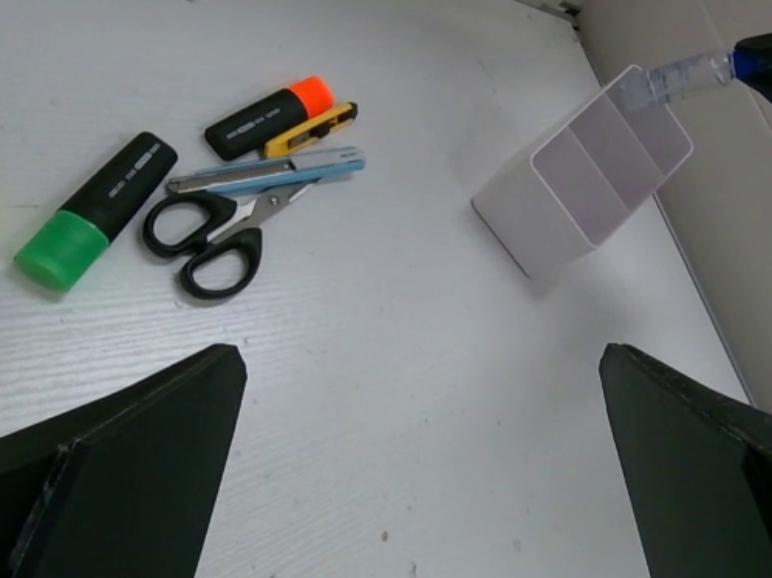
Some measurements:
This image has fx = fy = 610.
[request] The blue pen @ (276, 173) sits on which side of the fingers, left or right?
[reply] left
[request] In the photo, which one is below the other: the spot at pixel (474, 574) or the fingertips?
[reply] the spot at pixel (474, 574)
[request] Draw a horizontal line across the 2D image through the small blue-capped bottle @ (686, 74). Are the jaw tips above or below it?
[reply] below
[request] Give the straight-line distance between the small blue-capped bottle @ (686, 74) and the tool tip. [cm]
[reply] 44.8
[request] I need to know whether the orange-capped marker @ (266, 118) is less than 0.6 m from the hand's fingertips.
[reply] yes
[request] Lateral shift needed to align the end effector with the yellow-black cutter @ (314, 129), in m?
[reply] 0.083 to the left
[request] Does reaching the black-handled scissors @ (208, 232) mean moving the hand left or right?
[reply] left
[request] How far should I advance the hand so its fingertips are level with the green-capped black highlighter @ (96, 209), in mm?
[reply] 134
